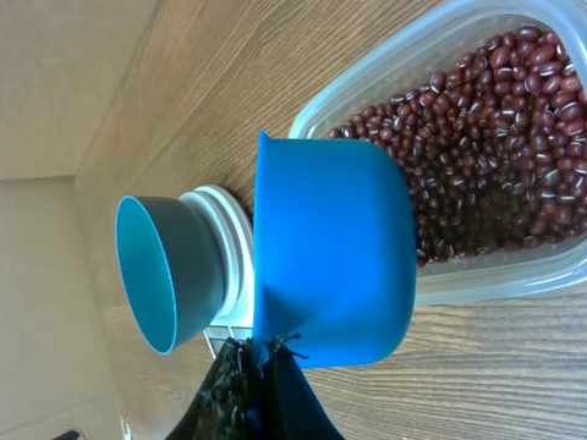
| distance between pixel column 513, row 224 and pixel column 544, row 42 (cm) | 7.4 |
| distance between pixel column 514, row 400 and pixel column 566, row 291 (cm) | 7.5 |
| distance between pixel column 34, row 289 and pixel column 554, row 394 (cm) | 110.7 |
| nearest pick (pixel column 514, row 400, pixel column 513, row 224) | pixel column 513, row 224 |
| depth of pixel column 566, row 291 (cm) | 20.6 |
| pixel column 554, row 394 distance from viewpoint (cm) | 21.9 |
| range to pixel column 513, row 210 (cm) | 18.2 |
| depth reading for pixel column 544, row 42 (cm) | 15.7 |
